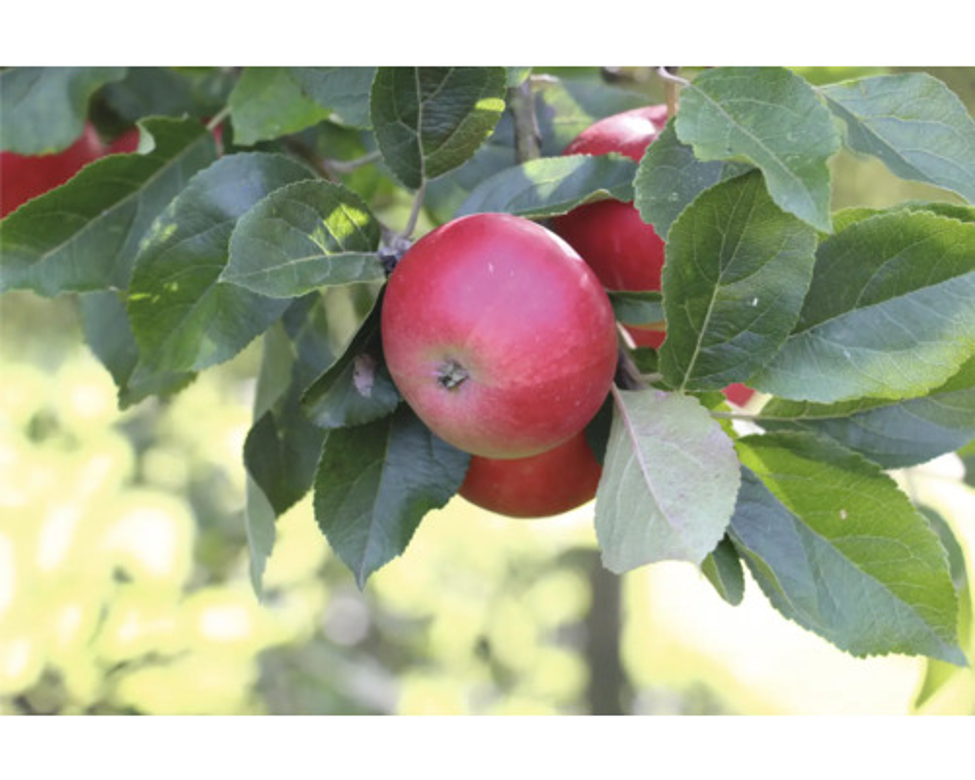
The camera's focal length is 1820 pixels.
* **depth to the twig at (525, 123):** 63.2 centimeters.
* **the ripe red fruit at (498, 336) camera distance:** 50.8 centimeters.
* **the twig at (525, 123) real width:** 0.7 centimeters.
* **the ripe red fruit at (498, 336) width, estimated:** 7.0 centimeters.
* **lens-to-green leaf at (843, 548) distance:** 53.3 centimeters.
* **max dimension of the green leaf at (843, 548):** 9.1 centimeters.
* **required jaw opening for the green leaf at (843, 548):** 4.9 centimeters.
